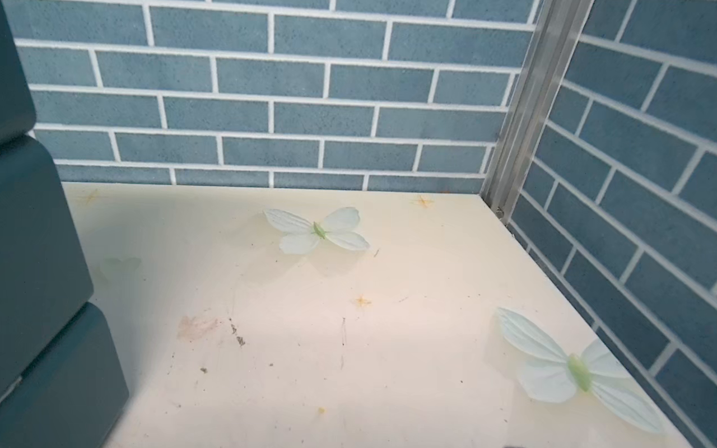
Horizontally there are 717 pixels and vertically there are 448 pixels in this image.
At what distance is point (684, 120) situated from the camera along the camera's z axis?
338mm

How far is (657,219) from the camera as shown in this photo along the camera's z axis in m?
0.354

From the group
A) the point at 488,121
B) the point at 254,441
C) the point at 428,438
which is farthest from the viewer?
the point at 488,121

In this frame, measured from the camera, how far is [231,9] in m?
0.384

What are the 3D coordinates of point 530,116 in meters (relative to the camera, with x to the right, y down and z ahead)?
(0.193, -0.114, 0.478)

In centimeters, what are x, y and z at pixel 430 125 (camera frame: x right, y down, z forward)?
(8.4, -11.0, 49.0)

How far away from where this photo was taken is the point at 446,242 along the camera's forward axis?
41.1 cm

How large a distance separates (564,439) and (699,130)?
24.2cm

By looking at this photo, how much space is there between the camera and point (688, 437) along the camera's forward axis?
1.038ft

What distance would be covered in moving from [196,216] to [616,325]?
0.419m

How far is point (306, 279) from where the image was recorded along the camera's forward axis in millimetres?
327

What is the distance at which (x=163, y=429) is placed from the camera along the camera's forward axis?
19.4cm

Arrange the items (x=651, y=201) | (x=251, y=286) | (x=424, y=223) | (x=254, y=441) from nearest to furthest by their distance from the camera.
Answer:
1. (x=254, y=441)
2. (x=251, y=286)
3. (x=651, y=201)
4. (x=424, y=223)

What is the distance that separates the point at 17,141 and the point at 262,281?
213 millimetres

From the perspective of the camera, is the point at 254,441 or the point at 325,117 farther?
the point at 325,117

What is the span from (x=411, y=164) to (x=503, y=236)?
0.473 ft

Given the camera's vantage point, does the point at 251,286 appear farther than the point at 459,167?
No

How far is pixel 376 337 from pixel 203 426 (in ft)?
0.443

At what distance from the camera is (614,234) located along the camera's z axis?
1.282 ft

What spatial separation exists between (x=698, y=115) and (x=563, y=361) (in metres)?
0.201

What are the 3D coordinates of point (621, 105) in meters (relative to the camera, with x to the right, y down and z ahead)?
(0.236, -0.100, 0.393)

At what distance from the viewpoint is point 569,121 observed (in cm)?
44.7

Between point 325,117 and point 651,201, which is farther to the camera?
point 325,117
